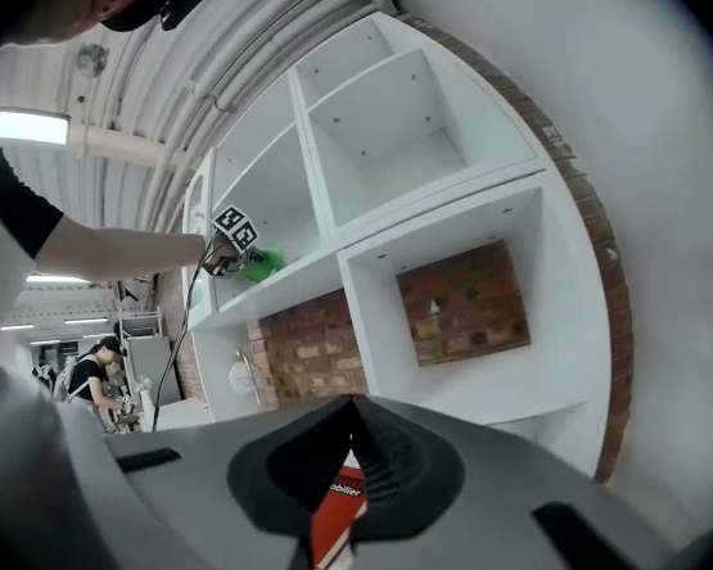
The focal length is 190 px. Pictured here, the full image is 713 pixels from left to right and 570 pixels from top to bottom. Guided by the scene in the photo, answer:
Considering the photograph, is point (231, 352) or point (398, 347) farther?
point (231, 352)

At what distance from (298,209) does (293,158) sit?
22.6cm

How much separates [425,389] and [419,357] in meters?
0.213

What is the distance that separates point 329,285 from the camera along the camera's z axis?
493 millimetres

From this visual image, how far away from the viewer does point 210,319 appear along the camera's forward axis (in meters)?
0.495

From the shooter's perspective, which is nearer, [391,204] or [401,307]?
[391,204]

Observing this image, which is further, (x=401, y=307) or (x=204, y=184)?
(x=204, y=184)

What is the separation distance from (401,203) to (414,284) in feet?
1.054

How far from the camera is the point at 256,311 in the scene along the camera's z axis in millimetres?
578

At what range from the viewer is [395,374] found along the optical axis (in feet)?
0.964

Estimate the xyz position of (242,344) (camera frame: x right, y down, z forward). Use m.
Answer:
(-0.495, 0.253, 0.739)

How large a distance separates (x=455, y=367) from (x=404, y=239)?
28.6 cm

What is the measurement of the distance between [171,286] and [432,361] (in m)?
3.066

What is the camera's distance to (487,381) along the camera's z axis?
246 millimetres

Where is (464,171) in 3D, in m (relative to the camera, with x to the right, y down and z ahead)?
(0.123, -0.131, 0.191)

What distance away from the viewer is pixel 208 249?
0.375 metres

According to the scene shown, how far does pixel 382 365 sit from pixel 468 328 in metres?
0.303

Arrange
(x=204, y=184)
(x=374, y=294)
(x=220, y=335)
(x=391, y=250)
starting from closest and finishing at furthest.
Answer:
(x=391, y=250), (x=374, y=294), (x=204, y=184), (x=220, y=335)

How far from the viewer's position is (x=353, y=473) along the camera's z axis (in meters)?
0.347

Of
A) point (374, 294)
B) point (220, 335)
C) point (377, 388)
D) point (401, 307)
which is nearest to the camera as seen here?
point (377, 388)

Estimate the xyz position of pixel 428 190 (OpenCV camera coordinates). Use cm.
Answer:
(8.4, -11.2, 21.1)

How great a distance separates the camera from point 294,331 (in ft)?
2.412

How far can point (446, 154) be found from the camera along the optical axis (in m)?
0.421
